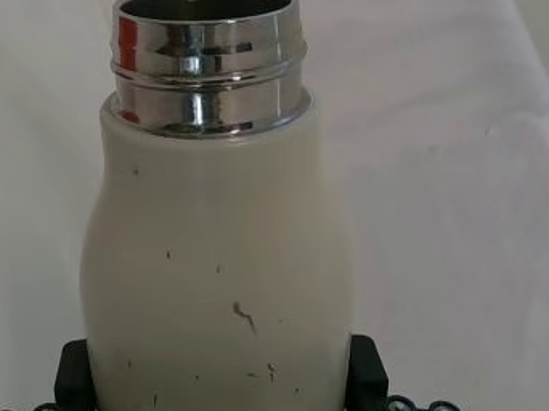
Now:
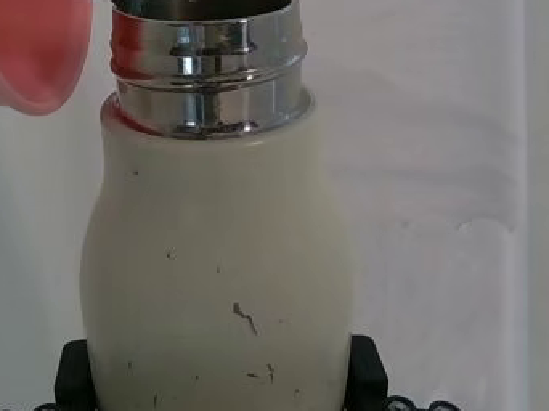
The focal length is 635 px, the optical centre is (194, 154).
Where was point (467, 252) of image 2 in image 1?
[508, 153]
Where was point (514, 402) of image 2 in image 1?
out of view
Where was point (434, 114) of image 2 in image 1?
[420, 33]
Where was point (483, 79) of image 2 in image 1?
out of view
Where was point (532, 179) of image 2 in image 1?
out of view
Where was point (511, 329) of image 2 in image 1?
out of view
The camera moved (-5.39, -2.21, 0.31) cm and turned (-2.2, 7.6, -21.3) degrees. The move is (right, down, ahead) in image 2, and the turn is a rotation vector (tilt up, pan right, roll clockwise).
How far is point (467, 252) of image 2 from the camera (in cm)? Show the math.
Match in image 1: (508, 153)
Lens distortion: small
Corrected for the turn = (508, 153) rotated by (2.2, -7.6, 21.3) degrees = (395, 223)
Parallax in x = 395 - 467 = -72 px
Pixels from centre = 395 - 194 = 201 px
Depth = (focal length * move right - pixels from centre * move ahead) / parallax = (635 * (-5.39) - 201 * 0.31) / (-72) = (-3422.65 - 62.31) / (-72) = -3484.96 / (-72) = 48.4 cm
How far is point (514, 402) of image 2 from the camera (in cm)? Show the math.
Match in image 1: out of view, so can't triangulate
Depth ~ 48.1 cm
